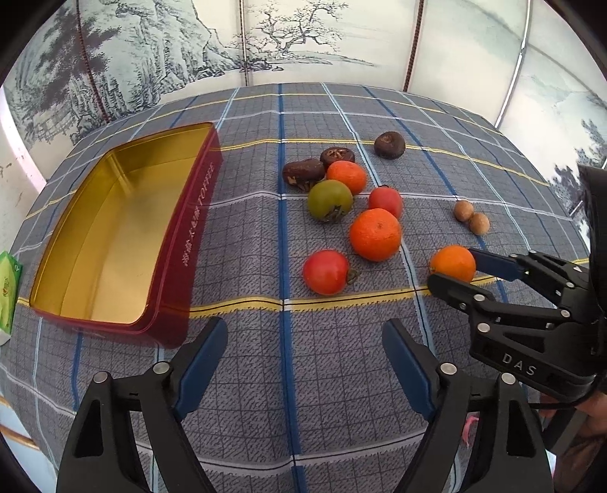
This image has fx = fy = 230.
In a horizontally mirrored copy of this shot, the lone orange located at (452, 262) sits on which side of the green fruit located at (329, 199), left or right?
Answer:
left
To switch this shot from landscape to portrait, suppose you rotate it a quarter turn to the right, clockwise. Would the lone orange located at (452, 262) then sit below or above the red tomato located at (326, 271)?
Answer:
below
